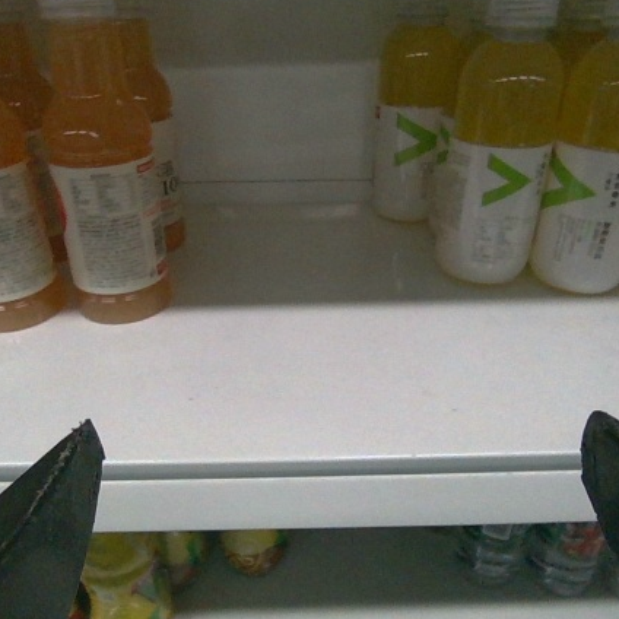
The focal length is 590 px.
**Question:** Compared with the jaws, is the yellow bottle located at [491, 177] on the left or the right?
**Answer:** Right!

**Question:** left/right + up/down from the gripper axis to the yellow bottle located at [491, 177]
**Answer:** 4.9 inches to the right, then 1.6 inches down.

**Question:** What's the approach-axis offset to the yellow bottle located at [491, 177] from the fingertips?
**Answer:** Approximately 11.5 inches.

